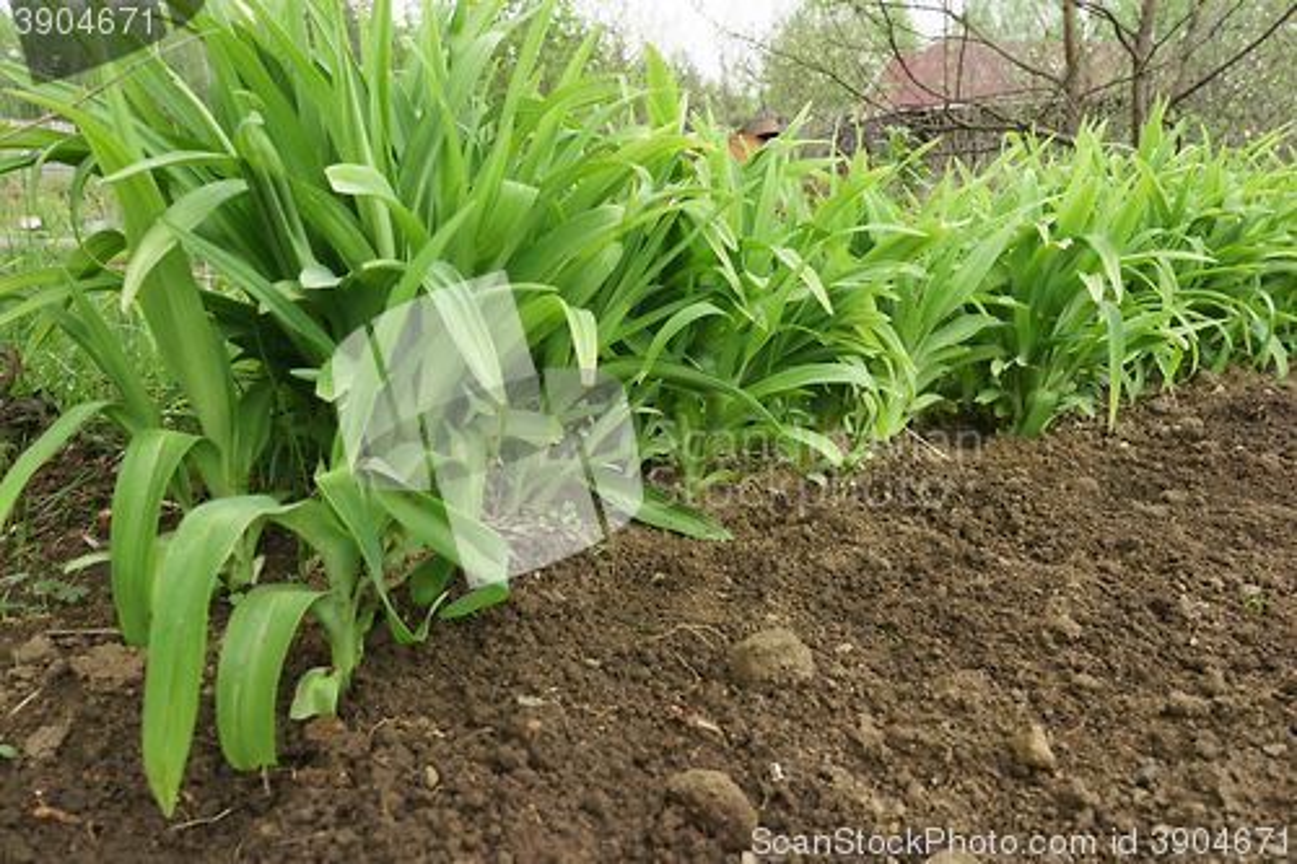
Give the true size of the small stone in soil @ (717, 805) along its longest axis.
roughly 0.050 m

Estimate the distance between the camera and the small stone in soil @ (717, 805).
roughly 0.473 m

